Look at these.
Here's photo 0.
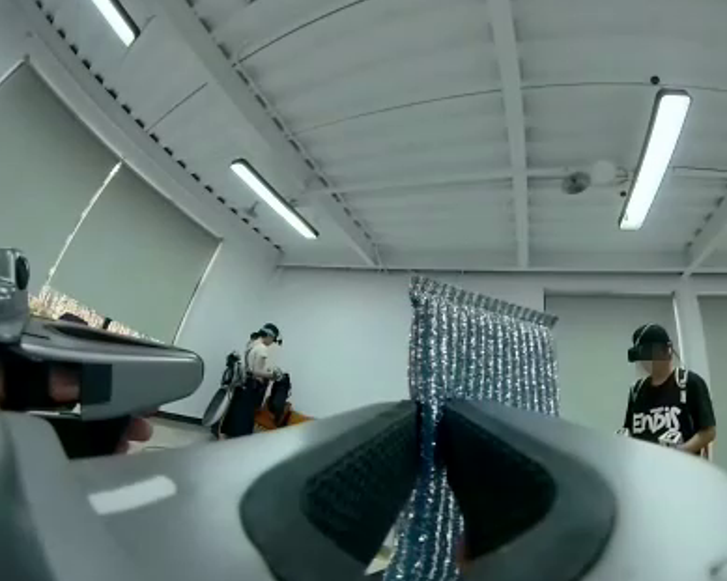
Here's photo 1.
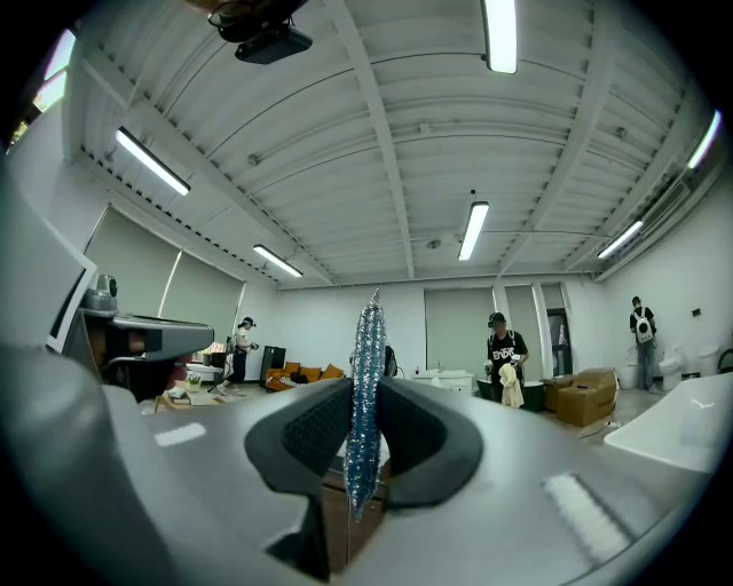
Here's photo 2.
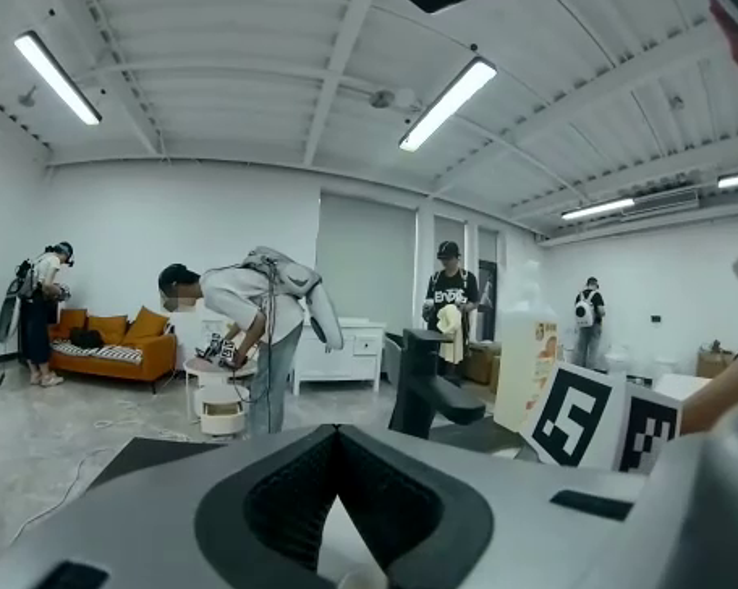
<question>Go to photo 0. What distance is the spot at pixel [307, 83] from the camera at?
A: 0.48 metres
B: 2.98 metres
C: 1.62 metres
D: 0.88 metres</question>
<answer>C: 1.62 metres</answer>
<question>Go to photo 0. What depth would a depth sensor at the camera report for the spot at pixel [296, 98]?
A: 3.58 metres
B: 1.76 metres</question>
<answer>B: 1.76 metres</answer>
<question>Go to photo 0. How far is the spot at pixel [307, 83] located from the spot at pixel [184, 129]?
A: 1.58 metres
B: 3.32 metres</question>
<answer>A: 1.58 metres</answer>
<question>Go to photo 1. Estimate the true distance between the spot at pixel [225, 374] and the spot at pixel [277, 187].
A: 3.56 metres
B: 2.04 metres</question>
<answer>A: 3.56 metres</answer>
